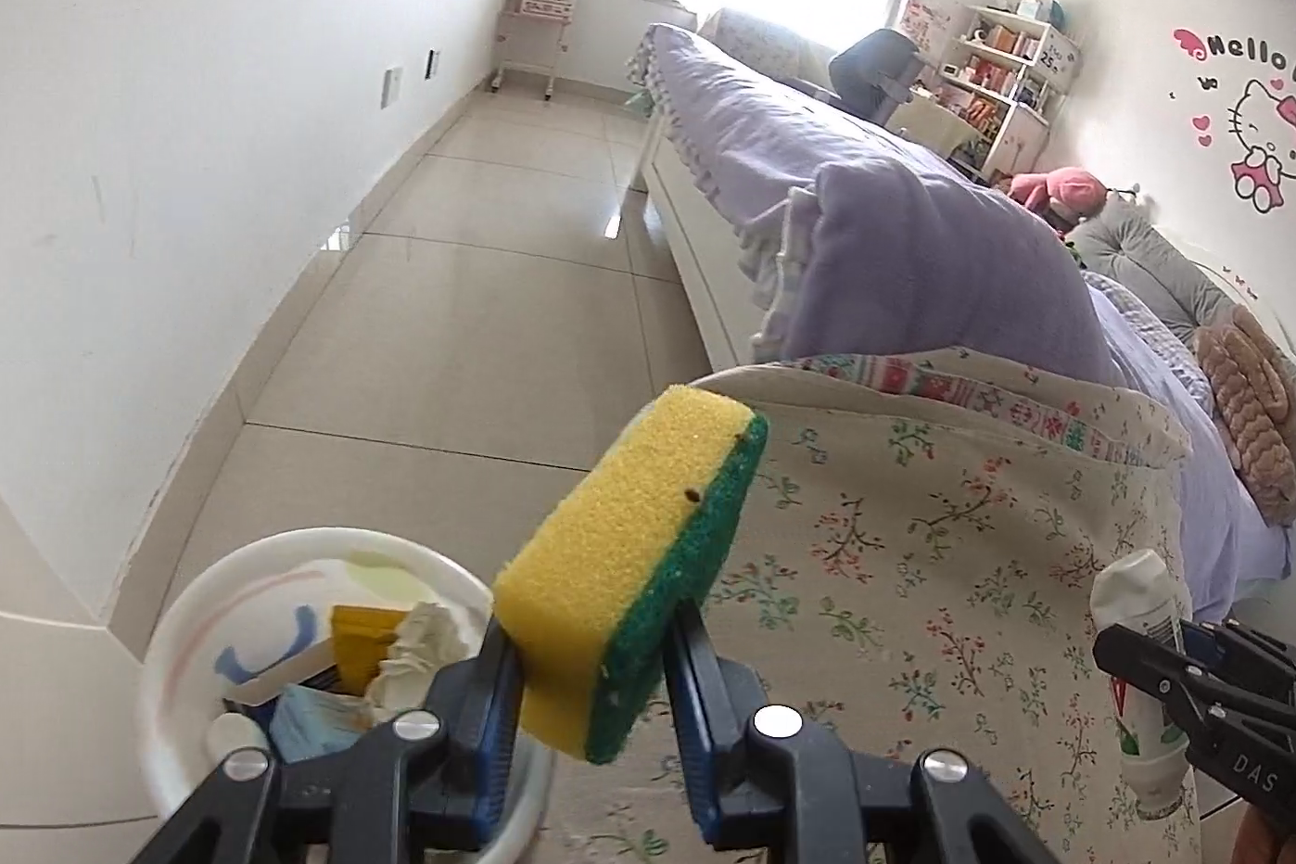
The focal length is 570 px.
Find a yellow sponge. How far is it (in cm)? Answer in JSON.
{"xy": [641, 538], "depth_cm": 10.2}
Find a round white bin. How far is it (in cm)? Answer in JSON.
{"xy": [259, 604], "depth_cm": 25.5}
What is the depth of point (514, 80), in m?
2.371
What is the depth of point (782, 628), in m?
0.269
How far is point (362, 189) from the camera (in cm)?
98.8
